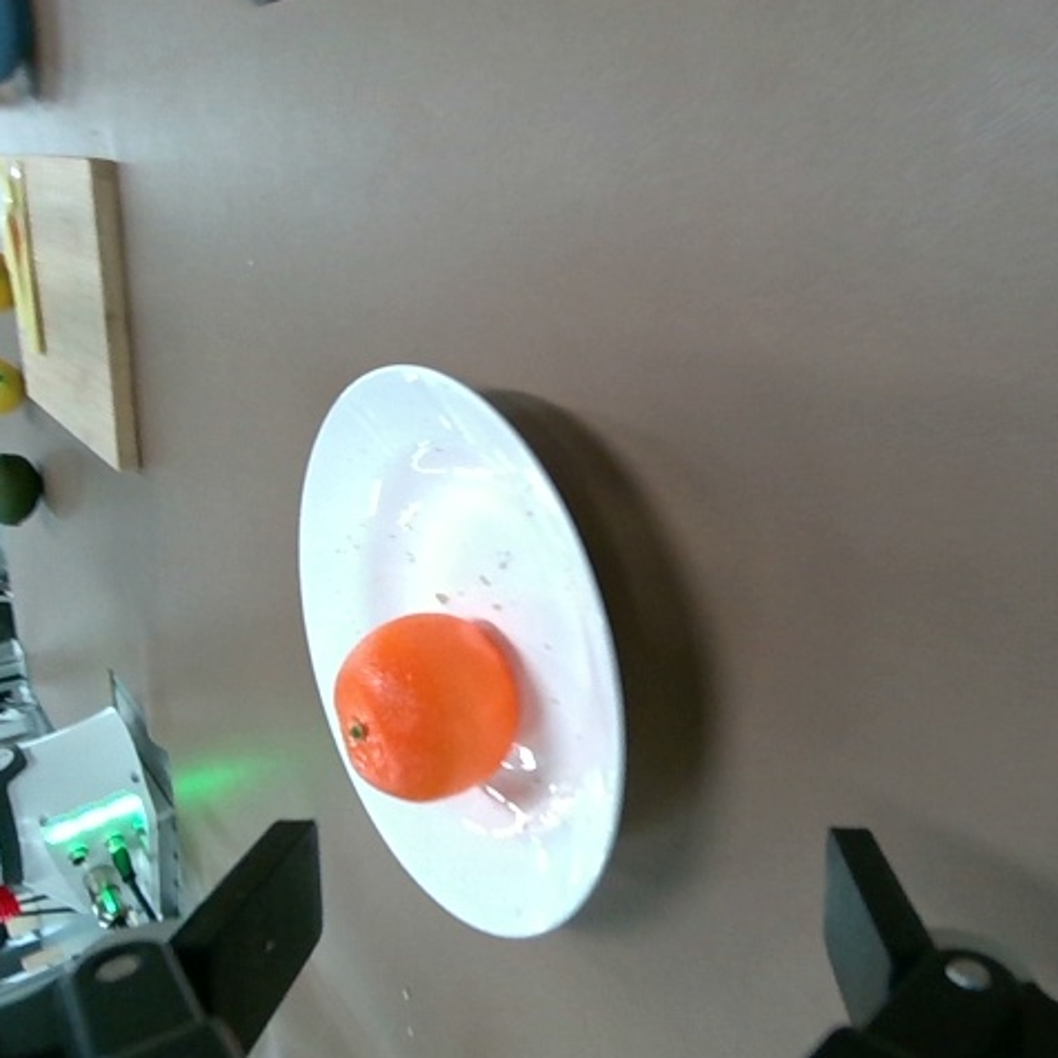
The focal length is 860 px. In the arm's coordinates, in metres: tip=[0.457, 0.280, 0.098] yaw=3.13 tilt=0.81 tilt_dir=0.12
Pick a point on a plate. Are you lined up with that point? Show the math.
Plate: at (432, 512)
Where the gripper would land if lowered straight down: (868, 693)
Error right in the image ≈ -0.201 m
Error up in the image ≈ 0.027 m
Image right, in the arm's axes = (cos(yaw), sin(yaw)) = (cos(3.13), sin(3.13)) = (-1.000, 0.012)
Image up, in the arm's axes = (-sin(yaw), cos(yaw)) = (-0.012, -1.000)
Move = error right × image right + error up × image up = -0.201 × (-1.000, 0.012) + 0.027 × (-0.012, -1.000) = (0.201, -0.029) m
Goal = tip + move = (0.457, 0.280) + (0.201, -0.029) = (0.658, 0.251) m
Distance to move = √(0.201² + (-0.029)²) = 0.203 m
Lined up (within 0.02 m)? 0.203 ≥ 0.02, so no
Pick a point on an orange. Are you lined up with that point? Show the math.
Orange: at (425, 690)
Where the gripper would land if lowered straight down: (868, 693)
Error right in the image ≈ -0.151 m
Error up in the image ≈ -0.028 m
Image right, in the arm's axes = (cos(yaw), sin(yaw)) = (cos(3.13), sin(3.13)) = (-1.000, 0.012)
Image up, in the arm's axes = (-sin(yaw), cos(yaw)) = (-0.012, -1.000)
Move = error right × image right + error up × image up = -0.151 × (-1.000, 0.012) + (-0.028) × (-0.012, -1.000) = (0.151, 0.026) m
Goal = tip + move = (0.457, 0.280) + (0.151, 0.026) = (0.608, 0.306) m
Distance to move = √(0.151² + 0.026²) = 0.153 m
Lined up (within 0.02 m)? 0.153 ≥ 0.02, so no
